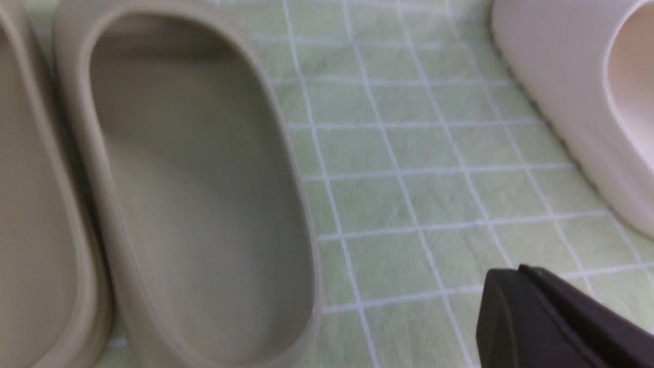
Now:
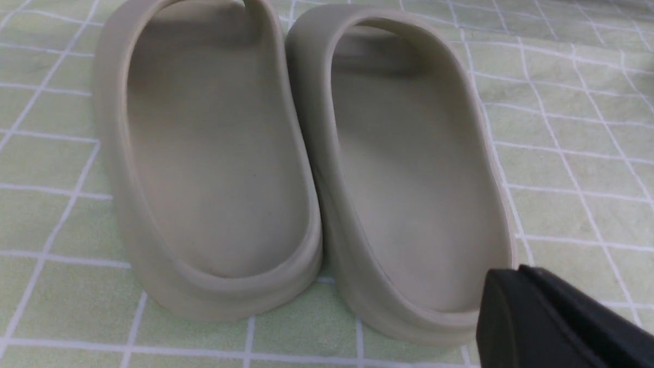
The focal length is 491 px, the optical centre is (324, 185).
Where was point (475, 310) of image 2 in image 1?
[282, 354]
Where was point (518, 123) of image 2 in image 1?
[340, 97]
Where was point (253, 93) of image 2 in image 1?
[3, 113]
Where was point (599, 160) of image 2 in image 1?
[419, 130]
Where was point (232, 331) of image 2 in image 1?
out of view
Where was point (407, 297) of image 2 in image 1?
[201, 362]
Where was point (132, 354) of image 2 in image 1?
out of view
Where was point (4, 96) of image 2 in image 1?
out of view
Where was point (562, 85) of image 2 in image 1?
[385, 44]
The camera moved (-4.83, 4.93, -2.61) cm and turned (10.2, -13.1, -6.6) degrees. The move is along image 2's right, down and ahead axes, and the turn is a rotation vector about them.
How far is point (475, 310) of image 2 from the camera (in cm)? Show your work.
In image 1: (282, 354)
Lens distortion: small
Without the rotation = (282, 354) rotated by (-10.2, 13.1, 6.6) degrees = (370, 460)
Disparity in y = 460 − 310 = 150 px
Pixels from centre = 460 − 185 = 275 px
Depth = (focal length × move down − pixels from centre × move ahead) ÷ disparity = (491 × 4.93 − 275 × (-2.61)) ÷ 150 = (2420.63 − (-717.75)) ÷ 150 = 3138.38 ÷ 150 = 20.9 cm
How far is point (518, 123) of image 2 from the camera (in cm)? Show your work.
In image 1: (340, 97)
Lens distortion: small
Without the rotation = (340, 97) rotated by (-10.2, 13.1, 6.6) degrees = (459, 193)
Disparity in y = 193 − 123 = 70 px
Pixels from centre = 193 − 185 = 8 px
Depth = (focal length × move down − pixels from centre × move ahead) ÷ disparity = (491 × 4.93 − 8 × (-2.61)) ÷ 70 = (2420.63 − (-20.88)) ÷ 70 = 2441.51 ÷ 70 = 34.9 cm
